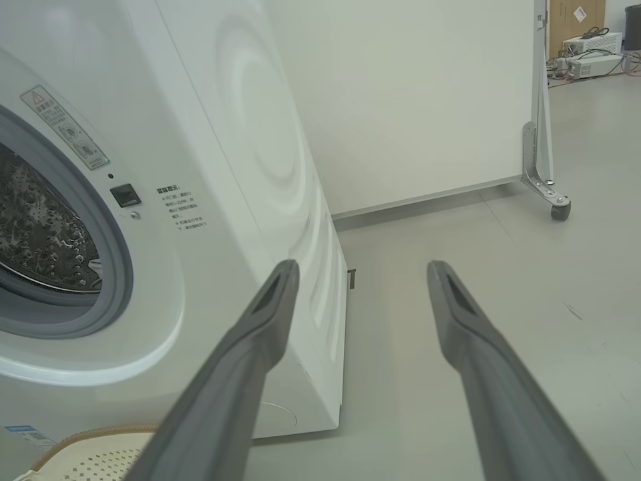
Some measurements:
Estimate depth: the white partition panel at pixel x=541, y=99. A rough figure will do. Answer in a sentence.
From where the picture was taken, the white partition panel at pixel x=541, y=99 is about 846 mm away.
Depth of point x=557, y=120 from the viewer? A rough figure will do. Answer in a sentence.
In this image, the depth of point x=557, y=120 is roughly 1536 mm.
what is distance of point x=577, y=39 to the camera
A rough figure will do. Answer in a sentence.
The z-distance from the camera to point x=577, y=39 is 2397 mm.
Let me know the depth of point x=10, y=378. A rough figure will do. Answer in a sentence.
Point x=10, y=378 appears at a camera distance of 467 mm.
Distance between point x=557, y=120 and the white partition panel at pixel x=541, y=99 please
A rough figure will do. Answer in a sentence.
The actual distance between point x=557, y=120 and the white partition panel at pixel x=541, y=99 is close to 920 mm.
